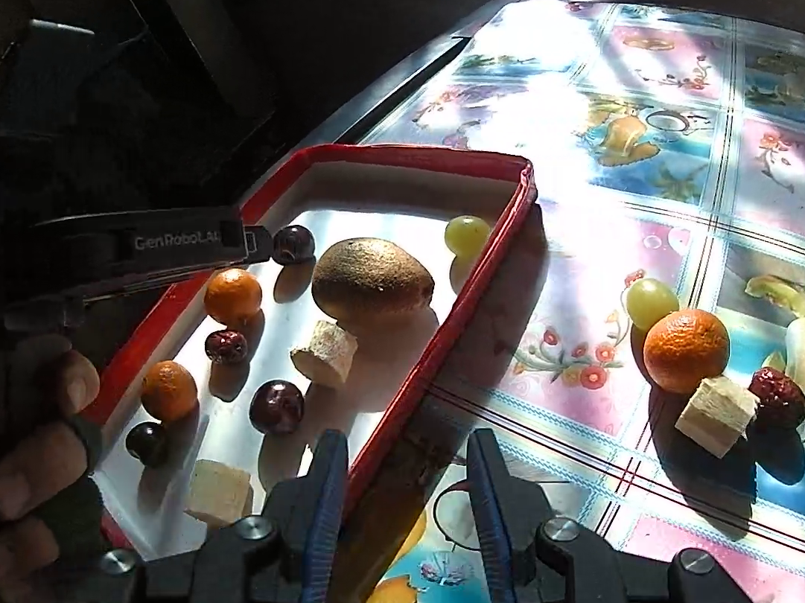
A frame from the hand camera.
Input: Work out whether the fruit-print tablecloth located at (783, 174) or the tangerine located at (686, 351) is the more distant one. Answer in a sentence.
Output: I'd go with the fruit-print tablecloth.
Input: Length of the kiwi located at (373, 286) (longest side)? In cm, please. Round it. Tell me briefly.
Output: Looks like 6 centimetres.
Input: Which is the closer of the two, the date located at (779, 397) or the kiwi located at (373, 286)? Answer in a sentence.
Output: That's the date.
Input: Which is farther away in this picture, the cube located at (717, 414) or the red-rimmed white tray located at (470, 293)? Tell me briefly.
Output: the red-rimmed white tray
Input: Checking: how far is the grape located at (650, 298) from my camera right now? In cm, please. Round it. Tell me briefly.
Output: Roughly 18 centimetres.
